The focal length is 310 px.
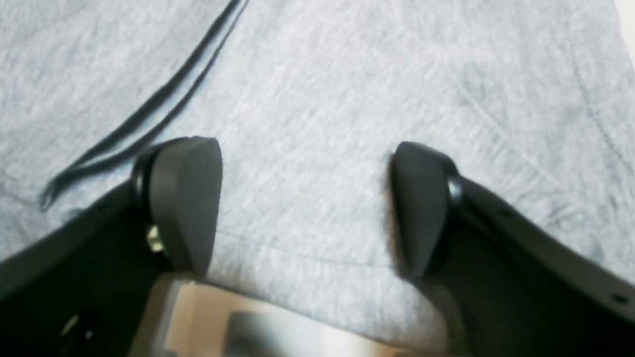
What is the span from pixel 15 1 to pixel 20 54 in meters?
0.028

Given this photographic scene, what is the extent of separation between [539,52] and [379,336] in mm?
121

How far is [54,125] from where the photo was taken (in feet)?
0.326

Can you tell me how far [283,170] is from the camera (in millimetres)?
102

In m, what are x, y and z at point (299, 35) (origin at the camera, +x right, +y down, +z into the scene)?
(-0.007, -0.053, 0.117)

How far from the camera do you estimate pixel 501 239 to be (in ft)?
0.207

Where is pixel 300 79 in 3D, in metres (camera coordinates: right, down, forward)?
(-0.006, -0.036, 0.115)

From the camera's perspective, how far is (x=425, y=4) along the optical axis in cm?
12.3

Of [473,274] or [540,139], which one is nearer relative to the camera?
[473,274]

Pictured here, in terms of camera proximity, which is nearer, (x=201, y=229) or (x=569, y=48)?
(x=201, y=229)

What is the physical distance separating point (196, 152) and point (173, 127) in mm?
40

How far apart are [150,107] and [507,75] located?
0.431 feet

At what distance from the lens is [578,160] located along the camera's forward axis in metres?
0.117

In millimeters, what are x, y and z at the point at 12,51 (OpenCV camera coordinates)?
(-106, -44, 104)

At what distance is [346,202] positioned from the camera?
9.4 centimetres

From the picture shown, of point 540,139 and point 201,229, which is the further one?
point 540,139

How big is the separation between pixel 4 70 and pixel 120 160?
58 mm

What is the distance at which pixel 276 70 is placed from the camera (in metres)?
0.114

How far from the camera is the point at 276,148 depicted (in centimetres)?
10.8

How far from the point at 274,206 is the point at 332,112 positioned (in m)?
0.043

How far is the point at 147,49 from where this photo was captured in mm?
109
